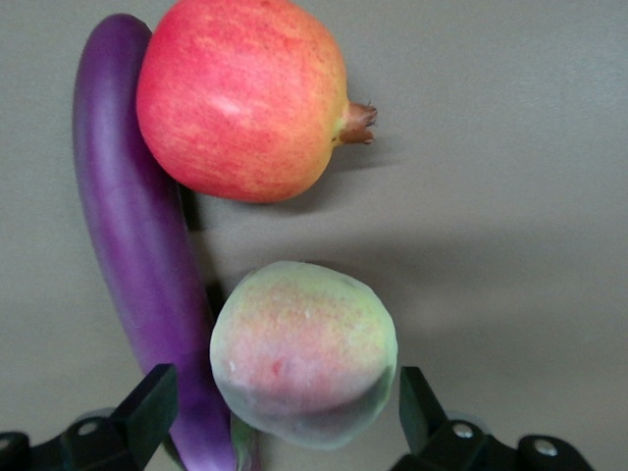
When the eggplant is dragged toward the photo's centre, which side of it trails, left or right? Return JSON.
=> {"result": "left"}
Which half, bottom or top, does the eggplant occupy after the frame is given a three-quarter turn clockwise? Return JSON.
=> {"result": "bottom"}
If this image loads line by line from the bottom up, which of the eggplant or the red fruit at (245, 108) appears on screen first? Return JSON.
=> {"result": "the eggplant"}
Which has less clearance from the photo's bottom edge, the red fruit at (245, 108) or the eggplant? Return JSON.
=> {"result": "the eggplant"}
